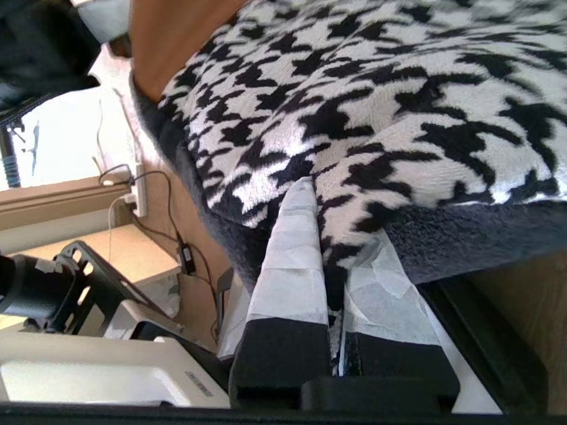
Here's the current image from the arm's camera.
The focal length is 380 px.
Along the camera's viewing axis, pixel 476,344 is 35.2 centimetres out.
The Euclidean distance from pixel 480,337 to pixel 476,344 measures 0.8 centimetres.
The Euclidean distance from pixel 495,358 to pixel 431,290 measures 8.6 centimetres.
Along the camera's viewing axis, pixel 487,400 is 34.5 centimetres out.
